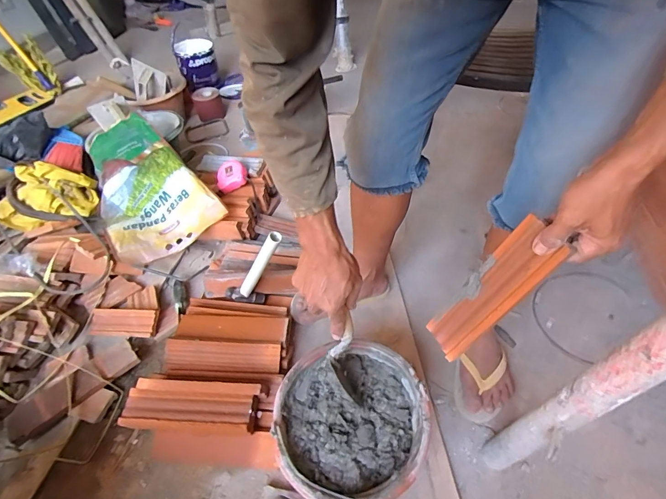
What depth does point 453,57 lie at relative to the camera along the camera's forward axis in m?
0.482

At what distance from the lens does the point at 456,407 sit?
0.732 m

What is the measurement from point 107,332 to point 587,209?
0.915m

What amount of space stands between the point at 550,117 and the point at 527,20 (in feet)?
1.718

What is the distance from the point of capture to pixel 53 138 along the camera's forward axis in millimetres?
1089

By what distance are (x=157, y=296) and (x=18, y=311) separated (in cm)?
25.7

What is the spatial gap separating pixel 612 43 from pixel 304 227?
0.404 metres

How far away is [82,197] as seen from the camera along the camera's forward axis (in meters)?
1.002

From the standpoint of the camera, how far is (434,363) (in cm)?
79.2

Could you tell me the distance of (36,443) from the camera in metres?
0.697

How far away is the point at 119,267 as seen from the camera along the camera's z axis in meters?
0.911

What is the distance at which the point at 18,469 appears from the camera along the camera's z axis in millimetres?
679

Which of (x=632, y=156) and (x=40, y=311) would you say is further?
(x=40, y=311)

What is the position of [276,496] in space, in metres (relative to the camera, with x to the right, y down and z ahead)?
(-0.096, 0.420, 0.642)

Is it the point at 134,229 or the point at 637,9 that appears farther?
the point at 134,229

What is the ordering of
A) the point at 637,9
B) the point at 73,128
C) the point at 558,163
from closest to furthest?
the point at 637,9
the point at 558,163
the point at 73,128

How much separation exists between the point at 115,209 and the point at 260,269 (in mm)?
539

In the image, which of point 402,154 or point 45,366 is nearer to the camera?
point 402,154

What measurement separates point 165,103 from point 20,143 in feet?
1.533

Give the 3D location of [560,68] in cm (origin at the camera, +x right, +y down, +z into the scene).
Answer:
(27.8, -22.1, 43.1)

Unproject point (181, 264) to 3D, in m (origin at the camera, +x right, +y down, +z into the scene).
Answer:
(-0.406, 0.037, 0.986)

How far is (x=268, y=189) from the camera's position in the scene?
1.091m

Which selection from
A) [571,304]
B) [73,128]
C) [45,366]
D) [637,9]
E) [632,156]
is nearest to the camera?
[632,156]
